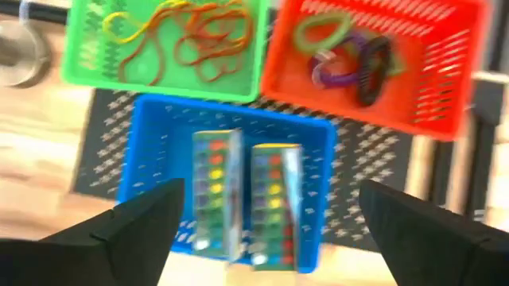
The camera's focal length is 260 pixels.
<question>Suppose the image is cut in two down the middle and only the right piece is saved. Is the part of the green basket at pixel (96, 55) in the saved piece?</question>
<answer>no</answer>
<question>To make the centring error on the red basket at pixel (435, 27) worse, should the camera be rotated right or left?</question>
<answer>left</answer>
<question>Hooking the green basket at pixel (96, 55) and towing it leftward across the picture would take it which way, away from the centre or toward the centre?</question>
<answer>away from the centre</answer>
